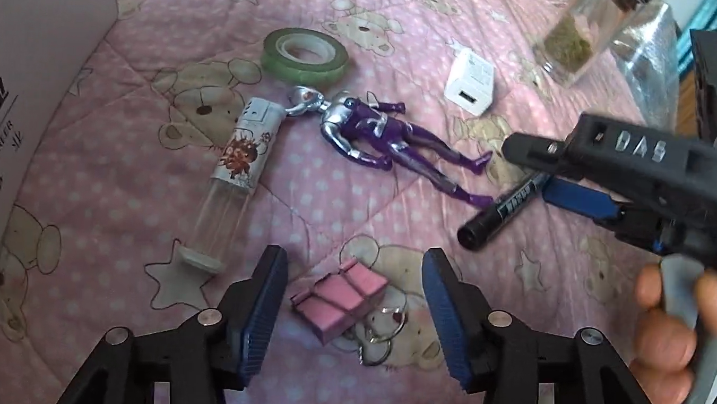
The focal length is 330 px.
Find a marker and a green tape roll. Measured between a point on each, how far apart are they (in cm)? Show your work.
Marker: at (484, 226), depth ≈ 15.2 cm
Green tape roll: at (298, 56), depth ≈ 17.3 cm
Offset in the image plane ≈ 13.2 cm
Depth offset = 17.3 − 15.2 = 2.1 cm
Distance = √(offset in the image plane² + depth offset²) = √(13.2² + 2.1²) = 13.4 cm
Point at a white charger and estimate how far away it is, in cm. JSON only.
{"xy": [469, 87], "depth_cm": 20.0}
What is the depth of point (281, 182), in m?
0.138
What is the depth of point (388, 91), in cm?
18.9
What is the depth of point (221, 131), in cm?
14.0
